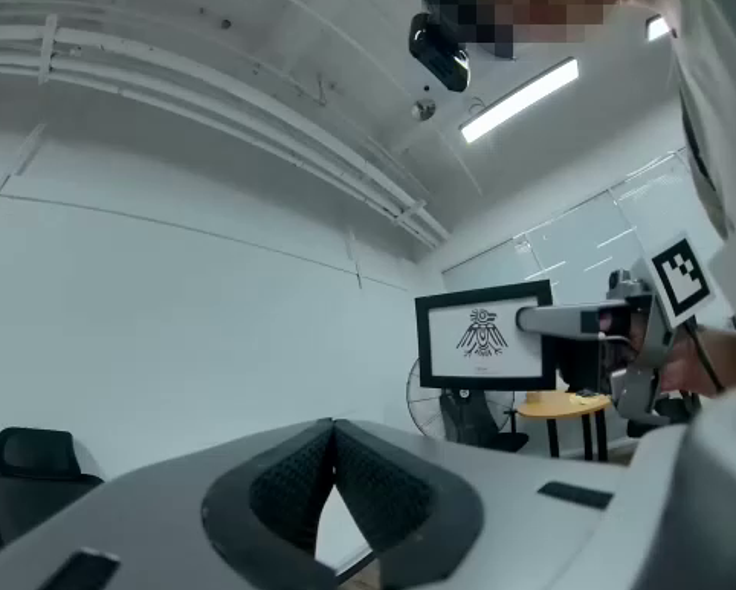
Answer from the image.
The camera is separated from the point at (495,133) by 8 ft.
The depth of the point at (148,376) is 2 ft.
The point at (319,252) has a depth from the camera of 6 ft.
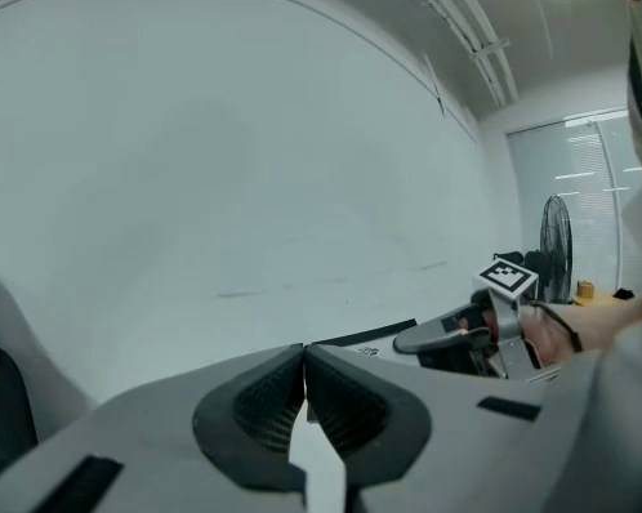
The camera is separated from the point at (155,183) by 1 ft.
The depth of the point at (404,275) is 2 ft.
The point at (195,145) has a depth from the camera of 1 ft.
